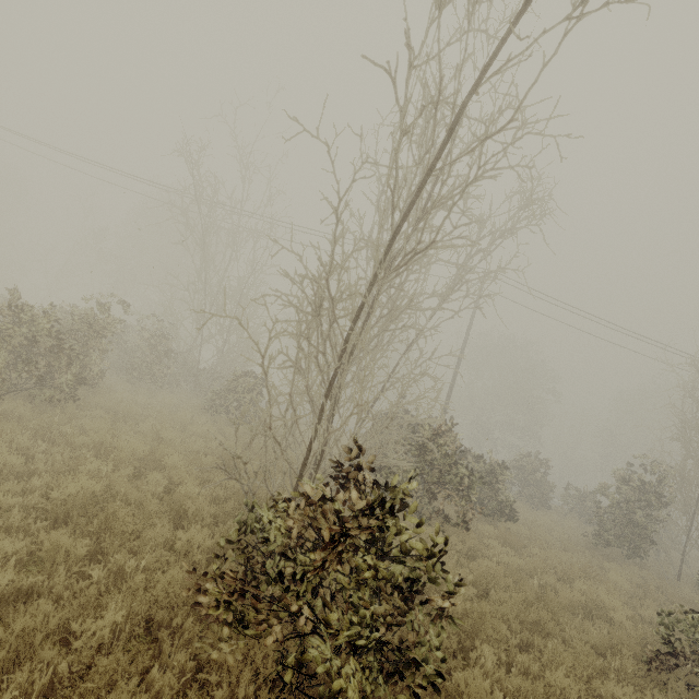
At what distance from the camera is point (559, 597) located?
25.7ft

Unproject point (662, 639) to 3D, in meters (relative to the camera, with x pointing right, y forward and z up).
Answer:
(5.42, 6.06, -5.03)

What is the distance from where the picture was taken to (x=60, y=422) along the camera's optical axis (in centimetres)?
859

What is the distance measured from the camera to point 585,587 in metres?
8.59

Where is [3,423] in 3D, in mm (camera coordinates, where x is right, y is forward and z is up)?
(-6881, 6957, -1467)

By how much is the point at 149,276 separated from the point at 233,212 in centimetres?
2681

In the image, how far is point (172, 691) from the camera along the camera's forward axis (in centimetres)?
299

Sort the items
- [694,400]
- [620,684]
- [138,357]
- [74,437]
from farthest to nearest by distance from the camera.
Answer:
[138,357], [694,400], [74,437], [620,684]

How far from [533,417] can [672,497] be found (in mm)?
27190

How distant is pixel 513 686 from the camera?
4.51m

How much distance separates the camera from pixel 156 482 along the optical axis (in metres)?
7.16

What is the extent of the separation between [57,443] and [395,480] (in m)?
8.21

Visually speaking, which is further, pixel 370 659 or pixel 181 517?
pixel 181 517

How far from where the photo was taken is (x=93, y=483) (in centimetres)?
562

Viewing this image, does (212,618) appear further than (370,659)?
Yes

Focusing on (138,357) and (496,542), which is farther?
(138,357)

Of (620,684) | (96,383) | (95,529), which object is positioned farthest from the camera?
(96,383)

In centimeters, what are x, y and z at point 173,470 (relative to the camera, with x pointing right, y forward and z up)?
(-380, 754, -260)

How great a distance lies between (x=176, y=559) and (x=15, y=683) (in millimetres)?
2754

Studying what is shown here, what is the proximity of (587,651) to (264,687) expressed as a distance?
5774 millimetres

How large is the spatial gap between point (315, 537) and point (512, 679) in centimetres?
375
